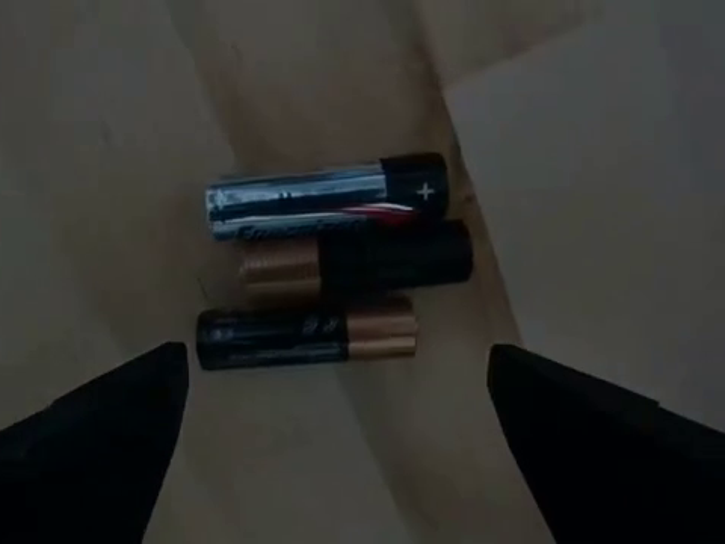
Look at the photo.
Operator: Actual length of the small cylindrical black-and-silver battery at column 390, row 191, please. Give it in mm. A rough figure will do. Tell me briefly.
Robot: I'd say 48 mm.
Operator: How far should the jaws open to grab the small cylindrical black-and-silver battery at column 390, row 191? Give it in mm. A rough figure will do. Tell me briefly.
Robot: I'd estimate 12 mm.
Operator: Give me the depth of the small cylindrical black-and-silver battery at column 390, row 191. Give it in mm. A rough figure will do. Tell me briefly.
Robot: Somewhere near 97 mm.
